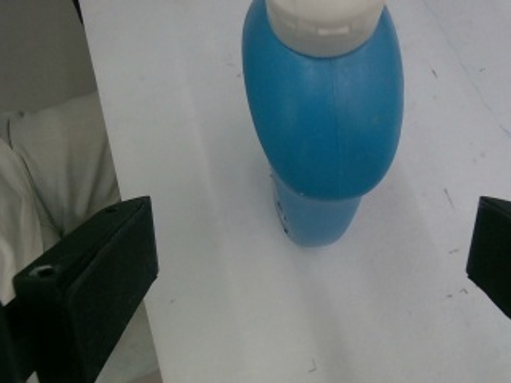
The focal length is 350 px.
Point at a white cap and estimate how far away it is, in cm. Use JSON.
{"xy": [323, 27], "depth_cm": 8.7}
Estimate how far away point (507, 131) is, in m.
0.27
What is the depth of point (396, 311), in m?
0.24
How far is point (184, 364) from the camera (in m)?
0.24
